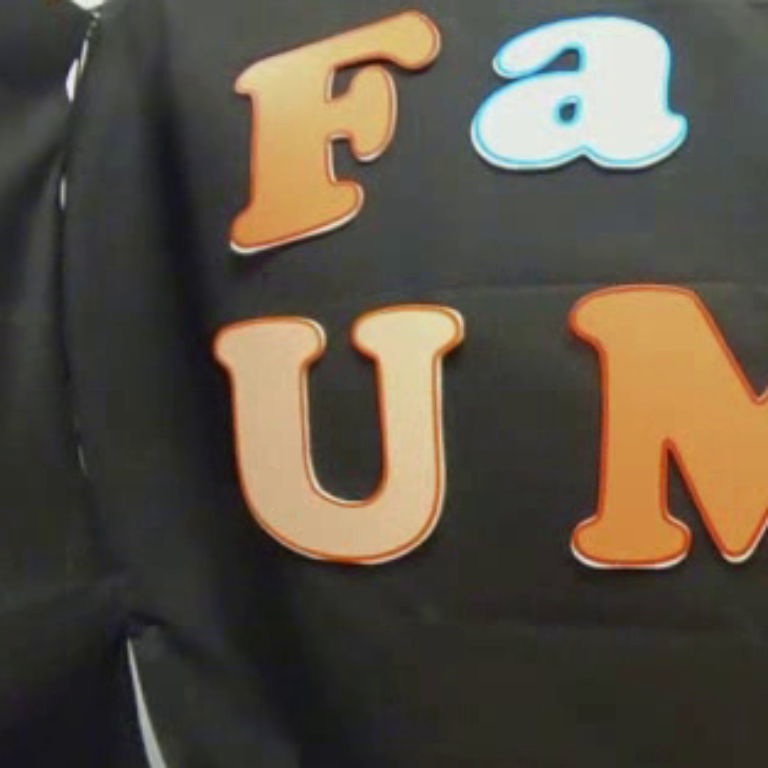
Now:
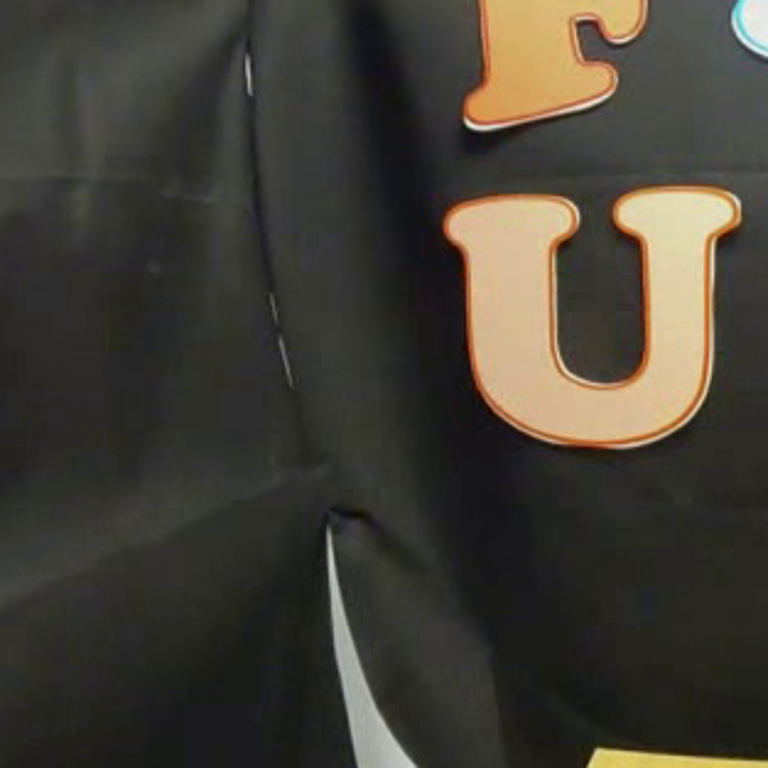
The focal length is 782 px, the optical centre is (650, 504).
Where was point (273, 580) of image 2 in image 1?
[76, 675]
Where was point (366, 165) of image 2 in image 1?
[160, 281]
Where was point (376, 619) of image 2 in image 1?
[177, 717]
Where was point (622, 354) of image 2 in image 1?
[366, 472]
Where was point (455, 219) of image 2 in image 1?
[222, 341]
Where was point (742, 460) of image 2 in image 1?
[484, 573]
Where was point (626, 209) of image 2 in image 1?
[364, 330]
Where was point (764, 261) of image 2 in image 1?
[493, 375]
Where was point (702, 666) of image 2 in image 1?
out of view
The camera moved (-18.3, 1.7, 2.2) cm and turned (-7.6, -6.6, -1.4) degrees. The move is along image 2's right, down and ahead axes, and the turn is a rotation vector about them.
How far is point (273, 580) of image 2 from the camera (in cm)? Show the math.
In image 1: (76, 675)
Lens distortion: too large to triangulate
Depth ≈ 81.5 cm
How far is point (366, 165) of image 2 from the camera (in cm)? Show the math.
In image 1: (160, 281)
Lens distortion: too large to triangulate
Depth ≈ 81.4 cm
